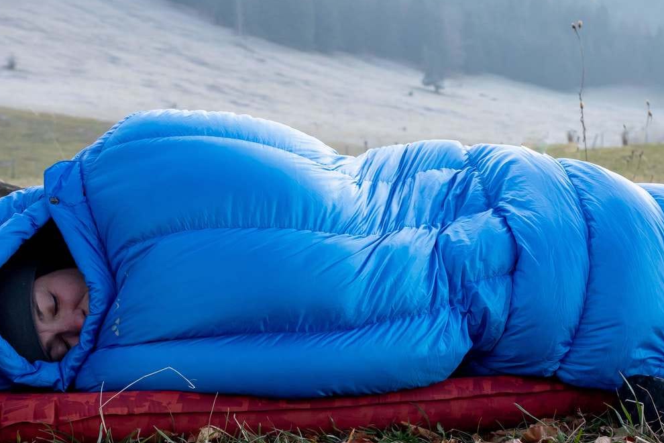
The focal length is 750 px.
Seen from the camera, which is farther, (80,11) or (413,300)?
(80,11)

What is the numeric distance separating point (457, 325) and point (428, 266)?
0.81 ft

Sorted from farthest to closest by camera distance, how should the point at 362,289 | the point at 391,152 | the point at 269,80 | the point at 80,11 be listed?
the point at 80,11 → the point at 269,80 → the point at 391,152 → the point at 362,289

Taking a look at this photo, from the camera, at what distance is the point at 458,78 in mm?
60089

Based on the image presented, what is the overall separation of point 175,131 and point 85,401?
1101 mm

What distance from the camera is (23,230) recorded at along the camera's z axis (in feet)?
9.83

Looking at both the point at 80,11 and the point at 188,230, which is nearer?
the point at 188,230

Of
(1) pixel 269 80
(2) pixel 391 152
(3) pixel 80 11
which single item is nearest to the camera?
(2) pixel 391 152

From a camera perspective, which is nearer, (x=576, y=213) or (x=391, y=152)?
(x=576, y=213)

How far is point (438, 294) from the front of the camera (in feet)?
9.39

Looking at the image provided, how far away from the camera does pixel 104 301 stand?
2.96 metres

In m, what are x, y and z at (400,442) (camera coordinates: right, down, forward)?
(0.26, 0.82, 2.80)

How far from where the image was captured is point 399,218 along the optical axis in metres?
3.10

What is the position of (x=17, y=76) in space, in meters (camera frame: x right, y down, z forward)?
(-17.94, -8.33, 43.49)

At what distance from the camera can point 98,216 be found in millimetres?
3005

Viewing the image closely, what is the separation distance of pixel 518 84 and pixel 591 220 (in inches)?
2292

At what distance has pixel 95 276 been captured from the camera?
2.94m

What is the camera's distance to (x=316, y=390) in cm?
284

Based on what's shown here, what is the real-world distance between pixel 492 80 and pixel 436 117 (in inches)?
719

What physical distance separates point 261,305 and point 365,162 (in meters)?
1.05

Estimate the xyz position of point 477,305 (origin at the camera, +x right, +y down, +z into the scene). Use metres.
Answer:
(0.56, 0.32, 2.84)

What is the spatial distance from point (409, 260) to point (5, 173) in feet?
65.9

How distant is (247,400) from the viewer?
2.90 m
